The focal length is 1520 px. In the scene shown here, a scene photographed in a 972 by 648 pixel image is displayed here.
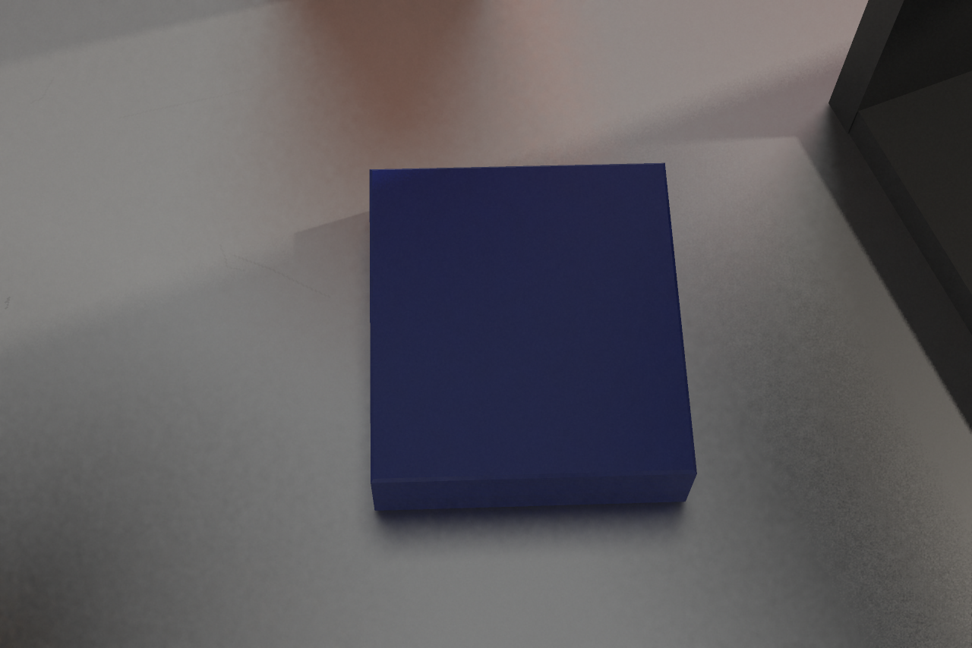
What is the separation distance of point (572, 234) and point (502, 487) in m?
0.070

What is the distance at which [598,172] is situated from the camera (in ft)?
1.320

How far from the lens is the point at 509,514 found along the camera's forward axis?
0.384 m

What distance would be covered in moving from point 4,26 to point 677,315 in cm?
21.7

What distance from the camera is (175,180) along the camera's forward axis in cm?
42.5

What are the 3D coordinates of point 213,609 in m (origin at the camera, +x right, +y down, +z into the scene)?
(-0.067, 0.070, 0.372)

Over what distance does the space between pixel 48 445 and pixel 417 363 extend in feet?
0.322

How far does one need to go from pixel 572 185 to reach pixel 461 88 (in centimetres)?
5.9

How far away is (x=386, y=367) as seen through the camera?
37.7 cm

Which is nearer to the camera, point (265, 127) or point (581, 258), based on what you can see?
point (581, 258)

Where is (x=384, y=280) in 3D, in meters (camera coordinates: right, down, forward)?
(-0.026, -0.011, 0.387)

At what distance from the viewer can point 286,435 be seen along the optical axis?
1.286 feet

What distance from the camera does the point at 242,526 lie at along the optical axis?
38.1 centimetres

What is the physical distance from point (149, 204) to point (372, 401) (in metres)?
0.097

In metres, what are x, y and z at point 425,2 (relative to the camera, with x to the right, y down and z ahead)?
(-0.018, -0.096, 0.453)

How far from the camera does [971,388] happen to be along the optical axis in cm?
40.1

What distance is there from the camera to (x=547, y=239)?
1.290 ft

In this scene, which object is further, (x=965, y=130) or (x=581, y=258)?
(x=965, y=130)

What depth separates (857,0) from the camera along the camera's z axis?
1.497ft

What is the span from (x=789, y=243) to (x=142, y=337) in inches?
6.99
